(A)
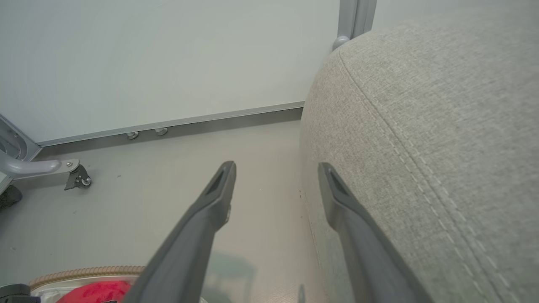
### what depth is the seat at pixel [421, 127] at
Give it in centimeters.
That's 12 cm.

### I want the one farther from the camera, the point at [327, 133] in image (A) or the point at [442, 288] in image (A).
Looks like the point at [327, 133] in image (A).

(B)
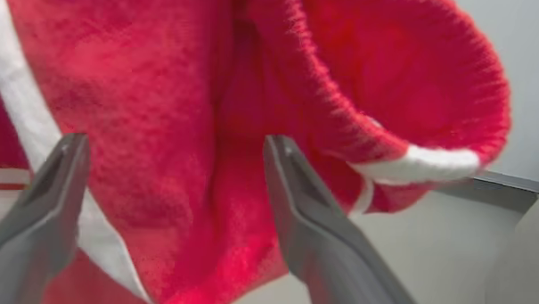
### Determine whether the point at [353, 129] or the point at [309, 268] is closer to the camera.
Closer: the point at [309, 268]

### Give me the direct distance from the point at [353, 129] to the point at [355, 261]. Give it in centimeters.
About 4 cm.

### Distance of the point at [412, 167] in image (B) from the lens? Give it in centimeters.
It's roughly 11 cm from the lens.

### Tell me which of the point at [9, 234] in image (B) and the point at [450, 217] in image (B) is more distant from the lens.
The point at [450, 217] in image (B) is farther.

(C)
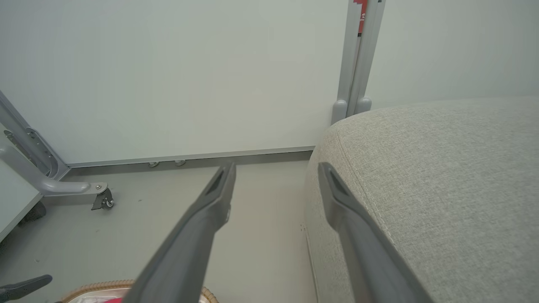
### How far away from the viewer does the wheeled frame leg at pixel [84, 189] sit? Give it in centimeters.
Roughly 67 cm.

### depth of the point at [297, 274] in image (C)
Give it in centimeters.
Its depth is about 50 cm.

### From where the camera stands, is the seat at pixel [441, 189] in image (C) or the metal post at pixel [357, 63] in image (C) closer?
The seat is the nearer one.

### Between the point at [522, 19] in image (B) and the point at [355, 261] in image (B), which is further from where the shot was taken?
I think the point at [522, 19] in image (B).

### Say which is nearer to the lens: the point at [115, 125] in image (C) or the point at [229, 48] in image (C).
The point at [229, 48] in image (C), I think.

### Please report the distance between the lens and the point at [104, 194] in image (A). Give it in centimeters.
Maybe 60 cm.

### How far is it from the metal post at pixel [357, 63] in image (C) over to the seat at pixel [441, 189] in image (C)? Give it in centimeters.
I'd say 46 cm.

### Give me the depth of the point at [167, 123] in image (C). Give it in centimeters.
66 cm.

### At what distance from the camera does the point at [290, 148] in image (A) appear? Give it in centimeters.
Maybe 62 cm.

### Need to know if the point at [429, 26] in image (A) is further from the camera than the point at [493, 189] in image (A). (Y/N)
Y.

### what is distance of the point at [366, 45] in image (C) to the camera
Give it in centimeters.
The camera is 52 cm from the point at [366, 45] in image (C).

